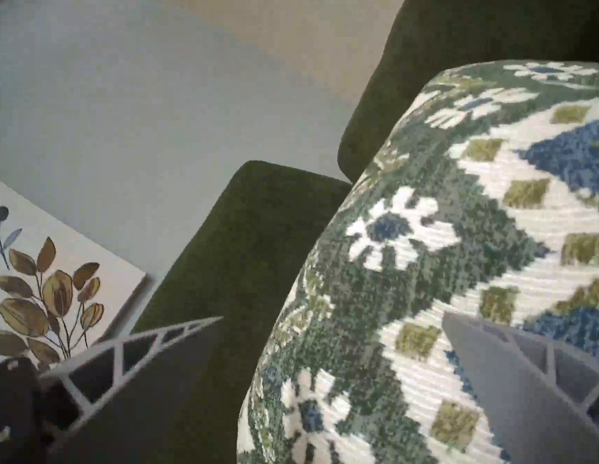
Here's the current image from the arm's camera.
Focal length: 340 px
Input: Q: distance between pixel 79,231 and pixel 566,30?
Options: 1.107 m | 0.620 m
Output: 1.107 m
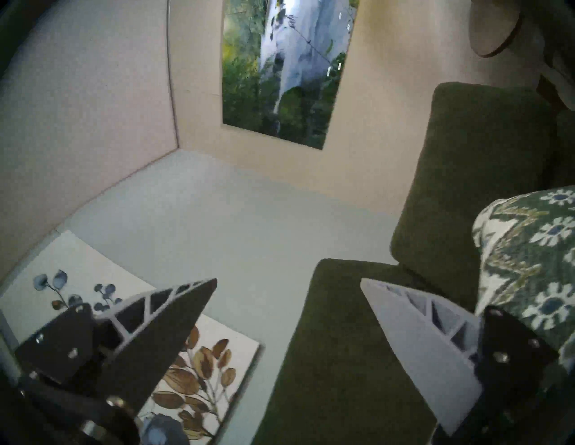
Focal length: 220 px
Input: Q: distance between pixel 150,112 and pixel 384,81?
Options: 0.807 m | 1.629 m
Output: 1.629 m
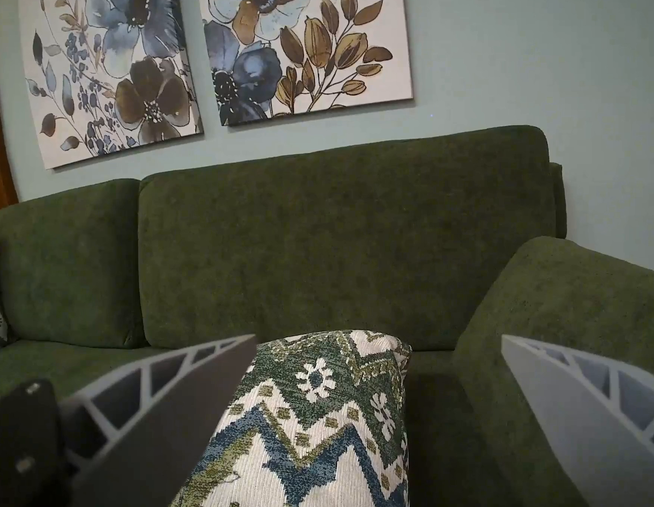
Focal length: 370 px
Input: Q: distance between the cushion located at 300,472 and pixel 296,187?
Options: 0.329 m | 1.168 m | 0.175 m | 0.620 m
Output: 0.620 m
